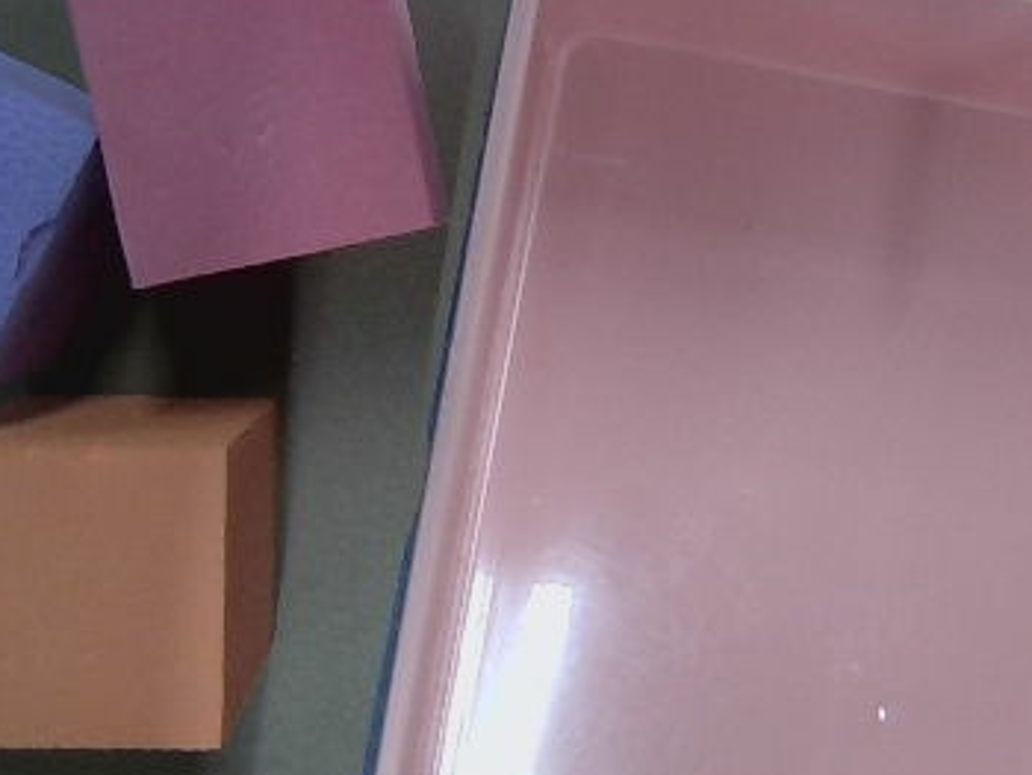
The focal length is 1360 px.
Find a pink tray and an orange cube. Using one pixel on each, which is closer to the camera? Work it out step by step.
Pink tray: at (947, 343), depth ≈ 32.8 cm
Orange cube: at (98, 534), depth ≈ 26.2 cm
Depths: 26.2 < 32.8
Answer: orange cube
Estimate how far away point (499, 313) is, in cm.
31.9
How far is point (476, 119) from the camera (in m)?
0.317
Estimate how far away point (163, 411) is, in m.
0.300
